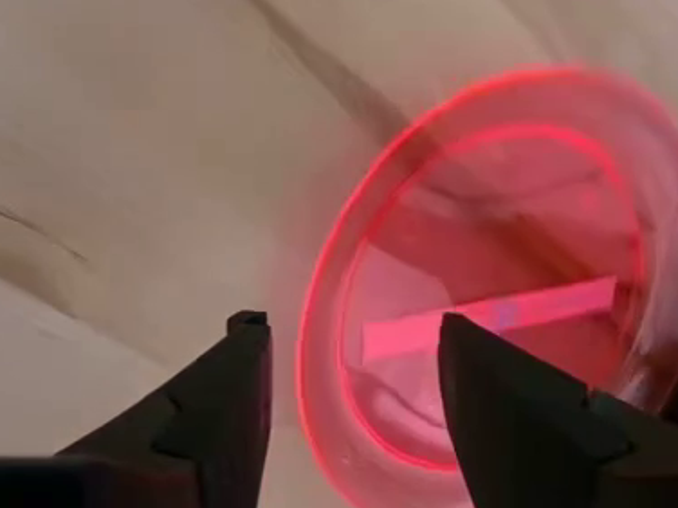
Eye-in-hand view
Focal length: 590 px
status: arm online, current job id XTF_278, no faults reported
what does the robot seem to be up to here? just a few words picking up or placing a flat strip
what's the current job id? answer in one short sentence the current job id is XTF_278.
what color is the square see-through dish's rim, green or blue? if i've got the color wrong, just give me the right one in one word pink
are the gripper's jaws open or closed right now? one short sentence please the gripper is open.
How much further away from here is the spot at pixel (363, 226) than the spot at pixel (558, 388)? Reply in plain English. How much farther the spot at pixel (363, 226) is than the spot at pixel (558, 388) from the camera: 0.097m.
